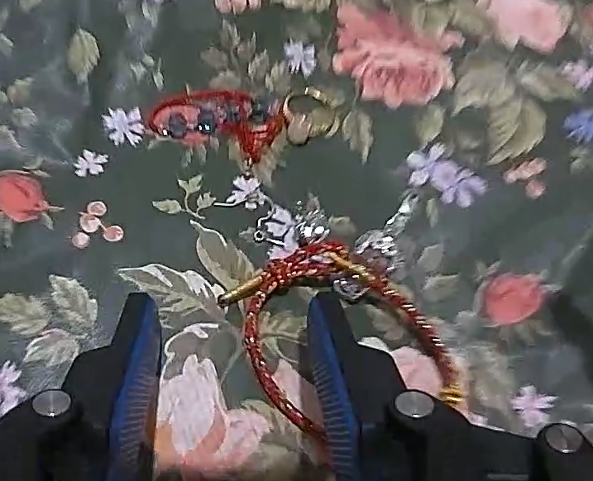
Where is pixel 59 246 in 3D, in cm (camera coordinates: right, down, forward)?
(-6.6, 0.3, 13.2)

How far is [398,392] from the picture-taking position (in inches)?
3.48

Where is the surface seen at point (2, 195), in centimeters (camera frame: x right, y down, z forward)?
(-8.8, -1.2, 13.5)

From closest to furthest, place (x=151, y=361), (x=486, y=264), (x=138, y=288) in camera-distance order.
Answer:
(x=151, y=361) → (x=138, y=288) → (x=486, y=264)

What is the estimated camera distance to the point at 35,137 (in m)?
0.148

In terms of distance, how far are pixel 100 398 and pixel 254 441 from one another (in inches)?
2.05

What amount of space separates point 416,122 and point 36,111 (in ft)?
0.449

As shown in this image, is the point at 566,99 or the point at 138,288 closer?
the point at 138,288

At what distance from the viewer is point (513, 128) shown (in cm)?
17.8

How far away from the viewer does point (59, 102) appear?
153 millimetres

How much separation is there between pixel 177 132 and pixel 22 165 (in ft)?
0.173

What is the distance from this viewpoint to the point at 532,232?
0.158 m

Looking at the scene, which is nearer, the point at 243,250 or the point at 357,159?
the point at 243,250

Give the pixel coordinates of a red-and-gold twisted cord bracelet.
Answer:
(300, 302)

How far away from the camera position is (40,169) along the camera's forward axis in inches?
5.69

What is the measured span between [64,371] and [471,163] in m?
0.148

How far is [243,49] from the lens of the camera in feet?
0.593

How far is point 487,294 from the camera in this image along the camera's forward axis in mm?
154
